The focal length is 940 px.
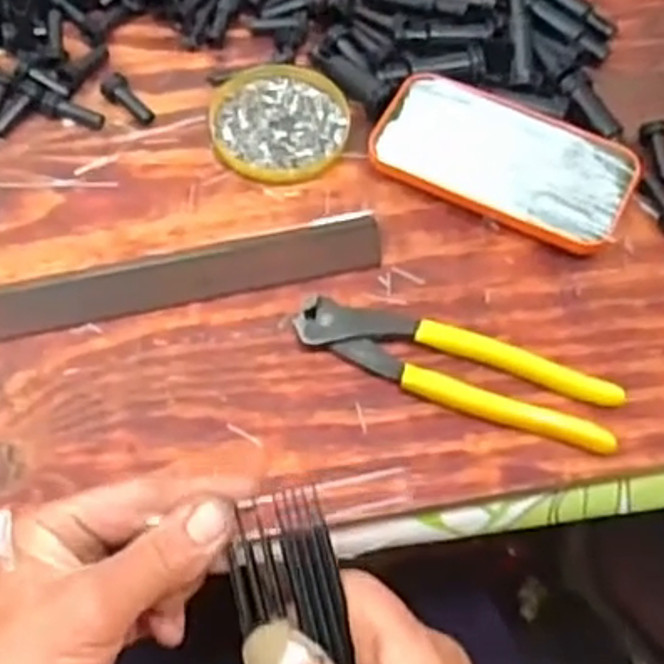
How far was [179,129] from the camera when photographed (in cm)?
57.1

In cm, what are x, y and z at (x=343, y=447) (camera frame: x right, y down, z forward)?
(0.5, 5.7, 48.3)

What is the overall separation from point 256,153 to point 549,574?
82.4 centimetres

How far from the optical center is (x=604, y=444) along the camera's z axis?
487 millimetres

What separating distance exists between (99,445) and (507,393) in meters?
0.210

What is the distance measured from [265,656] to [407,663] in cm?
5.0

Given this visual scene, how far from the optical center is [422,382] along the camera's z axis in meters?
0.492

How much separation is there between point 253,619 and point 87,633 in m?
0.062

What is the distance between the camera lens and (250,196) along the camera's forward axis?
21.65 inches

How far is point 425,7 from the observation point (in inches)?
23.92

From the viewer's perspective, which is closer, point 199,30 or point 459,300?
point 459,300

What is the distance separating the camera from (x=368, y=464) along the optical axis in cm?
47.7

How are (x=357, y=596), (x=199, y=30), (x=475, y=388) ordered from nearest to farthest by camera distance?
(x=357, y=596), (x=475, y=388), (x=199, y=30)

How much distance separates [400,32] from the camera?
60.1 centimetres

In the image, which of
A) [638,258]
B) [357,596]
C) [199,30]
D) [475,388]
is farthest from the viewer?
[199,30]

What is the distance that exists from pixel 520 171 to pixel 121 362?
0.833 ft

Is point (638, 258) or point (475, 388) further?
point (638, 258)

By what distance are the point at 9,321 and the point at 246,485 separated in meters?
0.205

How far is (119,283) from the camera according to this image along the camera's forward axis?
1.662ft

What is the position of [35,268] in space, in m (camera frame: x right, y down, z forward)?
(-0.168, -0.036, 0.520)

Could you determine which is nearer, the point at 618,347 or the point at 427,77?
the point at 618,347

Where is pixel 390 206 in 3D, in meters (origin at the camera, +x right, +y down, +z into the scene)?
(0.033, -0.074, 0.556)

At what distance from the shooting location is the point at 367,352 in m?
0.503
